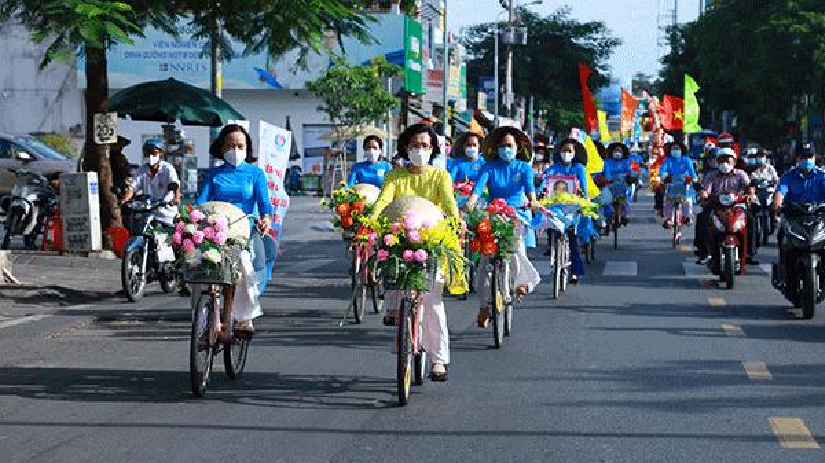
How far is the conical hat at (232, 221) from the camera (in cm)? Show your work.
Edge pixels: (201, 203), (244, 244)
True span ≈ 39.6 cm
Apparent span = √((244 - 201)² + (244 - 203)²) = 59 px
Focal length ≈ 1520 px
Depth = focal length · true span / apparent span = 1520 · 39.6 / 59 = 1020.2 cm
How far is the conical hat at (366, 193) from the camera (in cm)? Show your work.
Edge pixels: (358, 184), (373, 204)
True span ≈ 26.4 cm
Apparent span = √((373 - 358)² + (204 - 184)²) = 25 px
Depth = focal length · true span / apparent span = 1520 · 26.4 / 25 = 1605.1 cm
